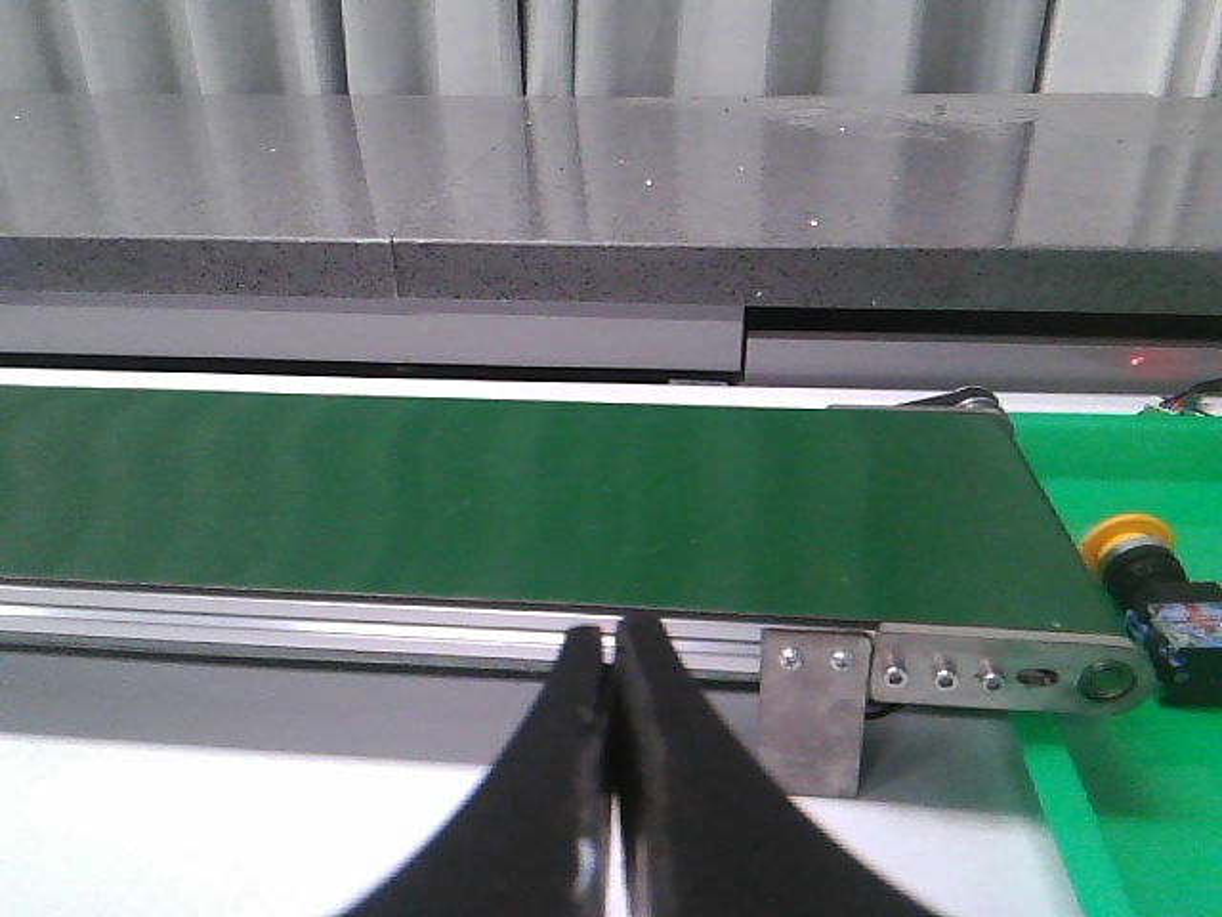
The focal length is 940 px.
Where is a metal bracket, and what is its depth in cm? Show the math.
Location: (820, 709)
Edge pixels: (760, 710), (864, 716)
Span in pixels = √((864 − 760)² + (716 − 710)²) = 104 px
True span ≈ 3.3 cm
Depth = focal length × true span / span in pixels = 940 × 3.3 / 104 = 29.8 cm
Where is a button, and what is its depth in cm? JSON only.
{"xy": [1146, 579], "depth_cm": 36.9}
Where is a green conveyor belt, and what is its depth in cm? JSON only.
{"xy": [518, 505], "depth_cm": 35.4}
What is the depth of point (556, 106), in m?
1.048
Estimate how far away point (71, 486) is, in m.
0.373
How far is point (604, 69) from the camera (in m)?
1.153
